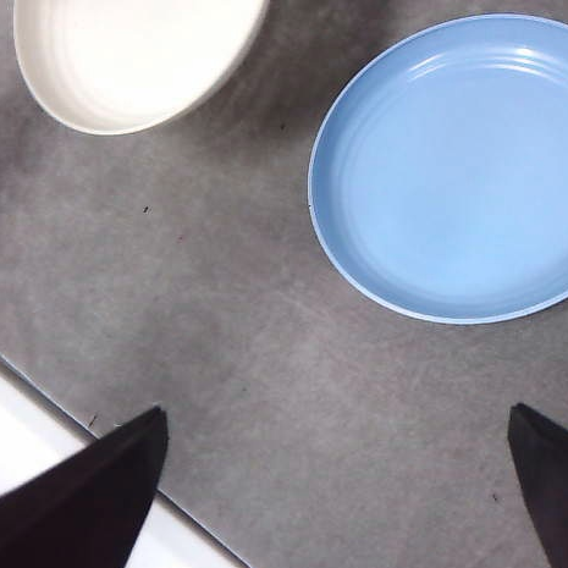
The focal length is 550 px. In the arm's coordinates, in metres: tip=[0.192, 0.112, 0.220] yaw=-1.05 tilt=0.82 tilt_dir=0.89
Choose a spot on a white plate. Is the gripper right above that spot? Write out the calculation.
White plate: pixel (127, 55)
Where the gripper would land: (466, 476)
Error right in the picture ≈ -0.200 m
Error up in the picture ≈ 0.274 m
Picture right, in the arm's axes = (cos(yaw), sin(yaw)) = (cos(-1.05), sin(-1.05)) = (0.498, -0.867)
Picture up, in the arm's axes = (-sin(yaw), cos(yaw)) = (0.867, 0.498)
Move = error right × picture right + error up × picture up = -0.200 × (0.498, -0.867) + 0.274 × (0.867, 0.498) = (0.138, 0.310) m
Goal = tip + move = (0.192, 0.112) + (0.138, 0.310) = (0.330, 0.422) m
Length of the move = √(0.138² + 0.310²) = 0.339 m
Lined up (within 0.02 m)? 0.339 ≥ 0.02, so no
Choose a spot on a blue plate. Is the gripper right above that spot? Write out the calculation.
Blue plate: pixel (485, 165)
Where the gripper would land: (466, 476)
Error right in the picture ≈ 0.026 m
Error up in the picture ≈ 0.181 m
Picture right, in the arm's axes = (cos(yaw), sin(yaw)) = (cos(-1.05), sin(-1.05)) = (0.498, -0.867)
Picture up, in the arm's axes = (-sin(yaw), cos(yaw)) = (0.867, 0.498)
Move = error right × picture right + error up × picture up = 0.026 × (0.498, -0.867) + 0.181 × (0.867, 0.498) = (0.170, 0.068) m
Goal = tip + move = (0.192, 0.112) + (0.170, 0.068) = (0.362, 0.180) m
Length of the move = √(0.170² + 0.068²) = 0.183 m
Lined up (within 0.02 m)? 0.183 ≥ 0.02, so no
